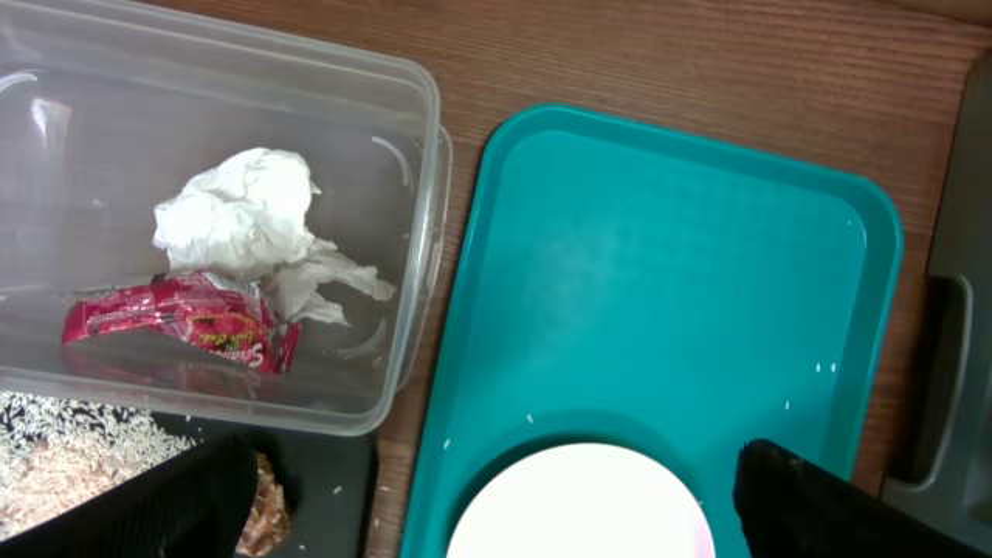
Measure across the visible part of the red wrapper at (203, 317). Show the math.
True span ≈ 12.3 cm
Edge pixels: (83, 300), (298, 331)
Span in pixels = √((298 - 83)² + (331 - 300)²) = 217 px
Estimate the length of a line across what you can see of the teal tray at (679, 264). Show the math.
True span ≈ 30.5 cm
Edge pixels: (447, 323), (863, 418)
Span in pixels = √((863 - 447)² + (418 - 323)²) = 427 px
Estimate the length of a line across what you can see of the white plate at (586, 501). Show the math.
True span ≈ 15.5 cm
Edge pixels: (473, 500), (695, 500)
Span in pixels = 695 - 473 = 222 px
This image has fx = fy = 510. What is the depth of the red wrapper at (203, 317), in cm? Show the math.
Distance = focal length × true span / span in pixels = 510 × 12.3 / 217 = 28.9 cm
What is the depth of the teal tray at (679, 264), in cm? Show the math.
Distance = focal length × true span / span in pixels = 510 × 30.5 / 427 = 36.4 cm
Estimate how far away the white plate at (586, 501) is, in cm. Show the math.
Distance = focal length × true span / span in pixels = 510 × 15.5 / 222 = 35.6 cm
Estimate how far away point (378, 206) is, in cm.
34.0
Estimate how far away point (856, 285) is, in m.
0.368
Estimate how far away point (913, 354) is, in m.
0.374
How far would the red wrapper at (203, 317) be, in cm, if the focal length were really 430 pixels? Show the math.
Distance = focal length × true span / span in pixels = 430 × 12.3 / 217 = 24.4 cm
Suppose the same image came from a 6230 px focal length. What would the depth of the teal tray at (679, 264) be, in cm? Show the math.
Distance = focal length × true span / span in pixels = 6230 × 30.5 / 427 = 445.0 cm
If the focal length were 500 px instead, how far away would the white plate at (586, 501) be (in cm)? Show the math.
Distance = focal length × true span / span in pixels = 500 × 15.5 / 222 = 34.9 cm
